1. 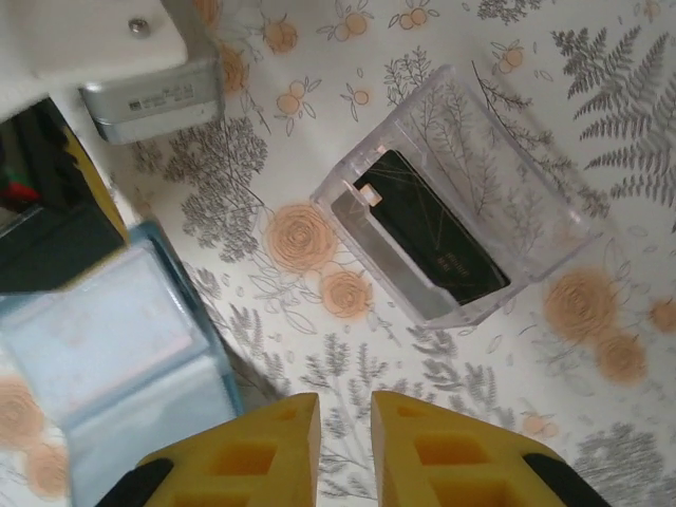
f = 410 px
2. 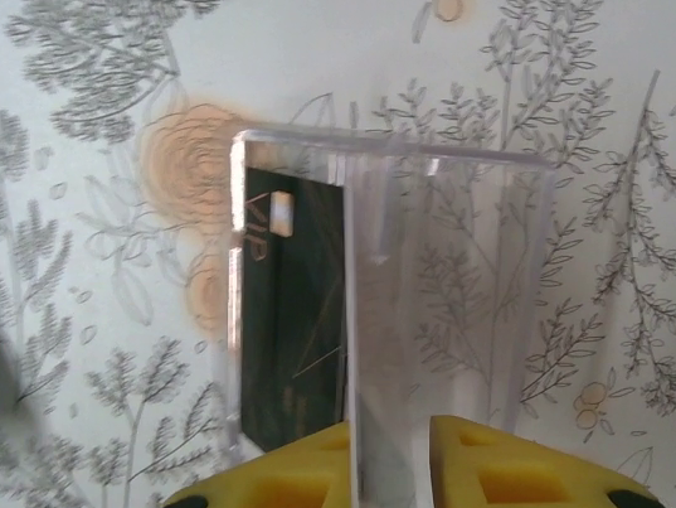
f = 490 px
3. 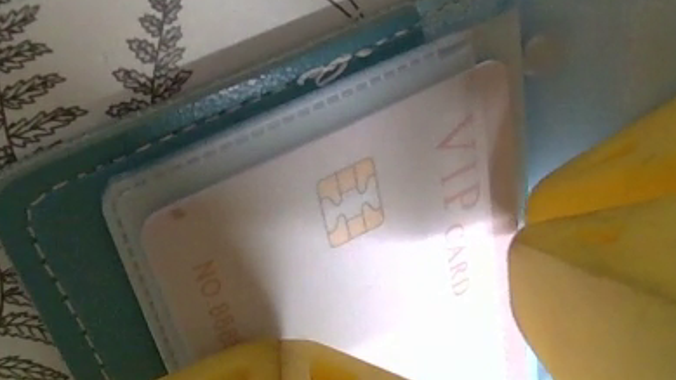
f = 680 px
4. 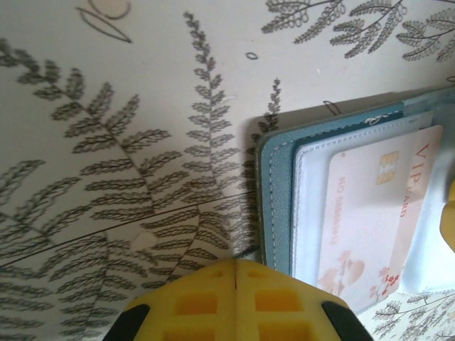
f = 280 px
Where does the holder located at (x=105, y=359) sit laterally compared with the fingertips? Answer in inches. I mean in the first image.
Left 5.2 inches.

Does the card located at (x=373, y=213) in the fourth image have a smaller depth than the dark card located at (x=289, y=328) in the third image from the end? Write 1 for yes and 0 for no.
1

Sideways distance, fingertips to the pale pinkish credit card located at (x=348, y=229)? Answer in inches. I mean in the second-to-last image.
Right 0.4 inches.

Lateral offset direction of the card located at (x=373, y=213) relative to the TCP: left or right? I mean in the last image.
Right.

